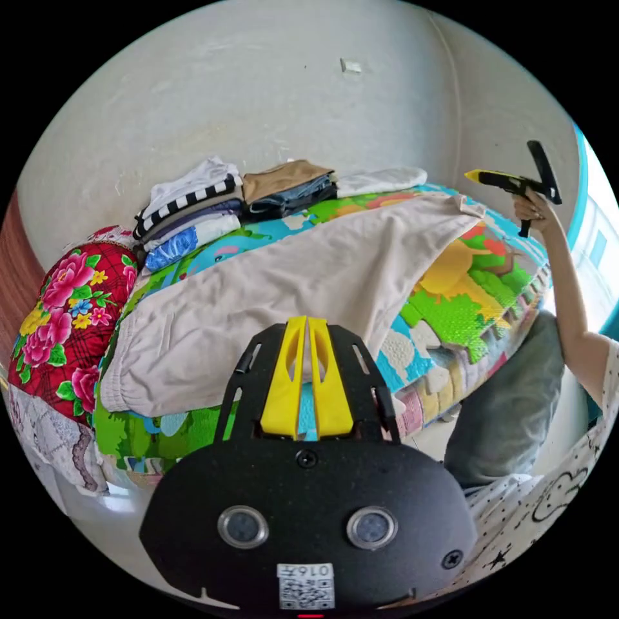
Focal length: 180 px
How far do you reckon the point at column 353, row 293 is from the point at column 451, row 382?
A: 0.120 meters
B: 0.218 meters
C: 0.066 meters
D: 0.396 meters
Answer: B
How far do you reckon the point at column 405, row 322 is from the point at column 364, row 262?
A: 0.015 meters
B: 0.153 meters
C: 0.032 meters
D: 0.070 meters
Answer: B
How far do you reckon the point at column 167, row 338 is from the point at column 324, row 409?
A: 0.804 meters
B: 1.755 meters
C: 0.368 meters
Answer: C
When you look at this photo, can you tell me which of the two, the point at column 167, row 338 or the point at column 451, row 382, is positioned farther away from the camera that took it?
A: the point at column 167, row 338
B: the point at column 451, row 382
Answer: A
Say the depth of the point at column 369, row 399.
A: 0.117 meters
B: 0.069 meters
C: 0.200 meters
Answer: B
